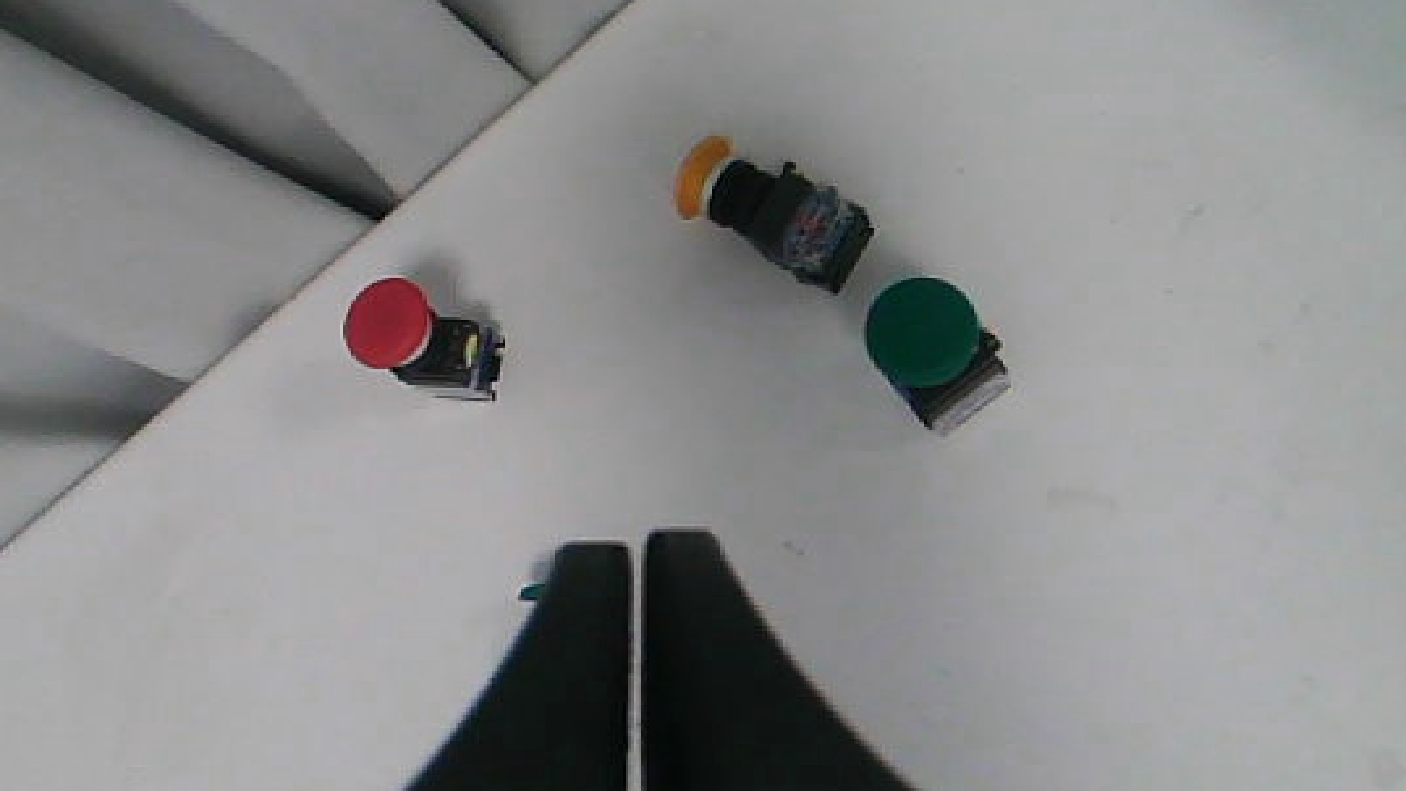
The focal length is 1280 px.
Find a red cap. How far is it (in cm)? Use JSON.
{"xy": [388, 320], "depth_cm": 52.3}
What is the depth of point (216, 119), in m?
0.551
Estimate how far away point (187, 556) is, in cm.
62.0
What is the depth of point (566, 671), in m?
0.092
